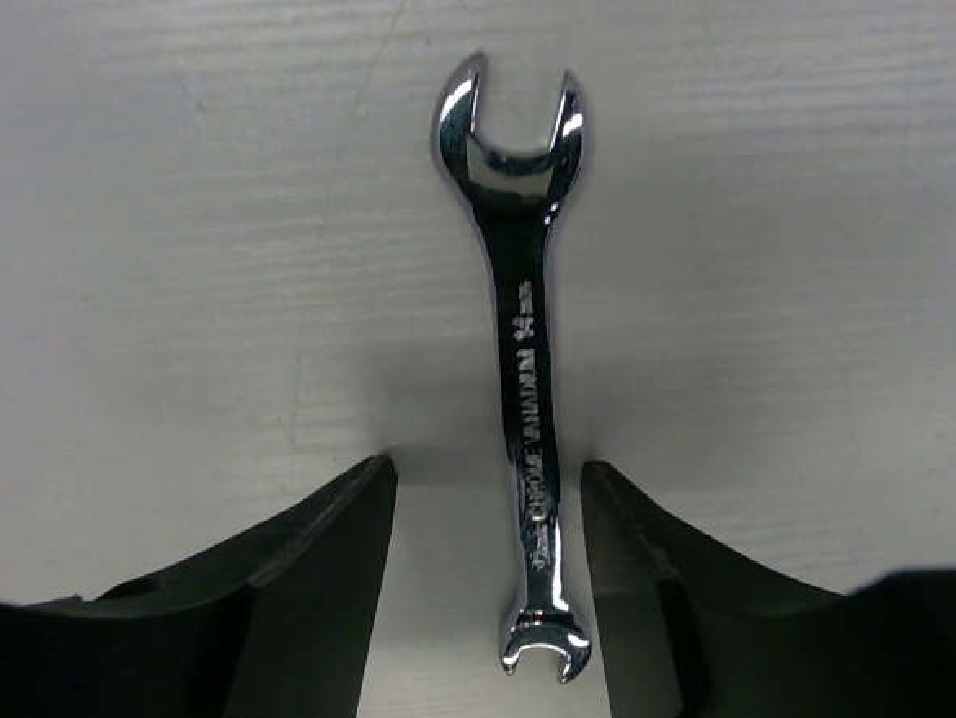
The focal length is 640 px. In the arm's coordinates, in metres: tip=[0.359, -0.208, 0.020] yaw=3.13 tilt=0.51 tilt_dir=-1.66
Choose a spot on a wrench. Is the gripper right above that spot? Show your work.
Wrench: at (513, 193)
Going straight down, the gripper lands at: (488, 472)
Offset right in the picture ≈ 0.005 m
Offset up in the picture ≈ 0.063 m
Picture right, in the arm's axes = (cos(yaw), sin(yaw)) = (cos(3.13), sin(3.13)) = (-1.000, 0.012)
Picture up, in the arm's axes = (-sin(yaw), cos(yaw)) = (-0.012, -1.000)
Move = offset right × picture right + offset up × picture up = 0.005 × (-1.000, 0.012) + 0.063 × (-0.012, -1.000) = (-0.006, -0.063) m
Goal = tip + move = (0.359, -0.208) + (-0.006, -0.063) = (0.353, -0.271) m
Length of the move = √((-0.006)² + (-0.063)²) = 0.063 m
Lined up (within 0.02 m)? 0.063 ≥ 0.02, so no
